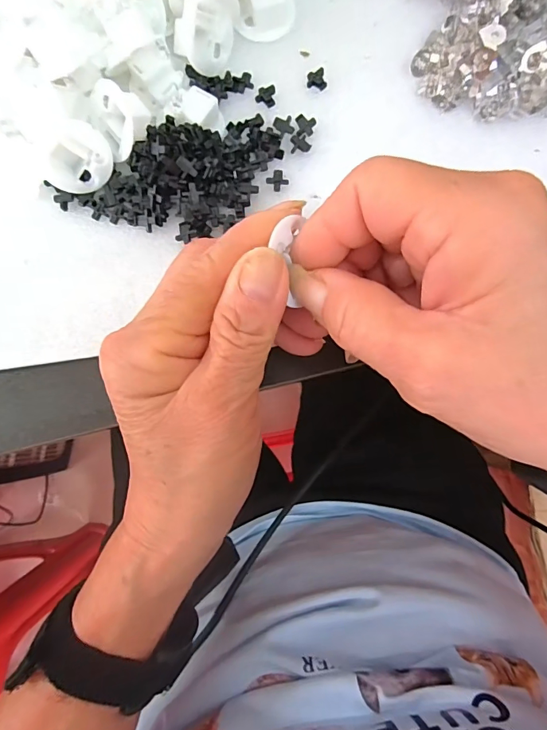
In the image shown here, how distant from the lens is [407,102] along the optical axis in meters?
0.212

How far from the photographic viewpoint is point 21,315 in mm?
198

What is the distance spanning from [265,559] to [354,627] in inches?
3.04

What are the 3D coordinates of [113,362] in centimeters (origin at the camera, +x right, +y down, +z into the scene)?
(-5.4, -0.1, 14.2)

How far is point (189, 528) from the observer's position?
150 millimetres

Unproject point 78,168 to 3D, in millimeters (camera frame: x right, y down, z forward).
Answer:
(-93, -94, 199)

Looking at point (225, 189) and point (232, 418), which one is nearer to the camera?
point (232, 418)

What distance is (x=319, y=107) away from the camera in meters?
0.211

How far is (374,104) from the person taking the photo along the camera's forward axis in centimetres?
21.2

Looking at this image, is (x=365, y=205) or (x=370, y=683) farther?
(x=370, y=683)

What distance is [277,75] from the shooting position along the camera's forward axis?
0.212 m

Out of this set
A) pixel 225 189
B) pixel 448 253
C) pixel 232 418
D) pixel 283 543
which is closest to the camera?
pixel 448 253

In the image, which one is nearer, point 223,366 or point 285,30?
point 223,366

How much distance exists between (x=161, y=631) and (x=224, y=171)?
205mm

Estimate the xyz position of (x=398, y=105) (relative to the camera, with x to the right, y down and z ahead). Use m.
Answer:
(0.063, -0.131, 0.212)

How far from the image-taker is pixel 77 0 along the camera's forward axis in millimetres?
188

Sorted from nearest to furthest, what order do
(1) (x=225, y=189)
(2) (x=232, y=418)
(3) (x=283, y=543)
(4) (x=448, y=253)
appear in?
(4) (x=448, y=253) < (2) (x=232, y=418) < (1) (x=225, y=189) < (3) (x=283, y=543)

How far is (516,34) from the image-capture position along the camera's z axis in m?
0.210

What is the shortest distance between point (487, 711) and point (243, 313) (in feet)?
0.695

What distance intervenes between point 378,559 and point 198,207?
0.794ft

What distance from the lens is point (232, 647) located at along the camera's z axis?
9.85 inches

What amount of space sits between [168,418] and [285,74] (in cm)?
18.6
